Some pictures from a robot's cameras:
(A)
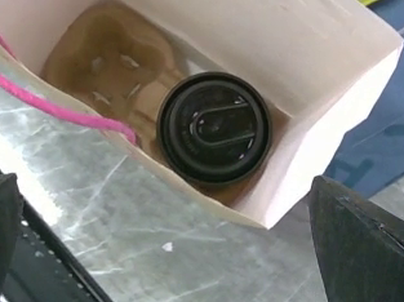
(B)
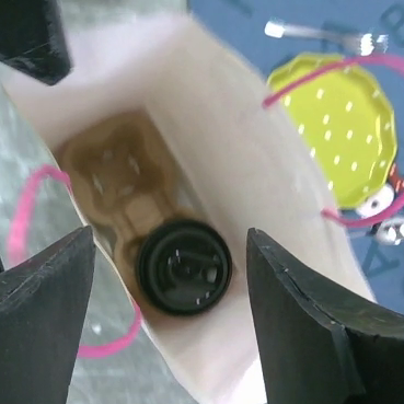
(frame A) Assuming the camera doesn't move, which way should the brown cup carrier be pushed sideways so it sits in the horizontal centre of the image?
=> right
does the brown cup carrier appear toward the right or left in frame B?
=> left
